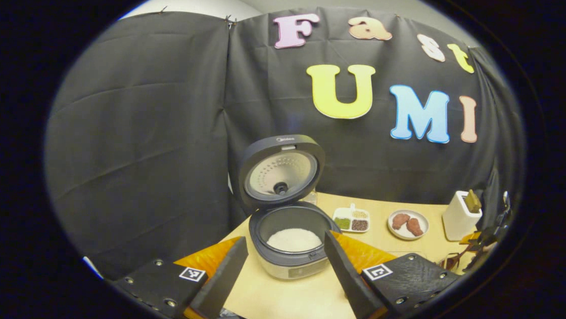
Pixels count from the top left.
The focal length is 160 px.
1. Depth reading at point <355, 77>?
Approx. 0.644 metres
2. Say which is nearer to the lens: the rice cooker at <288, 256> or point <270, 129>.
The rice cooker at <288, 256>
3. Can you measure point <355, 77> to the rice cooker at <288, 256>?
Approx. 0.856 metres
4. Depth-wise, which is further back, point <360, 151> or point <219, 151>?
Point <219, 151>
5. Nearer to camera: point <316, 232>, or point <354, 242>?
Point <354, 242>
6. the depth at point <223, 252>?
Approx. 0.101 metres
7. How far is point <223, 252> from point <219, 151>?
Approx. 0.904 metres
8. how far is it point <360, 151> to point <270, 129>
Approx. 0.517 metres
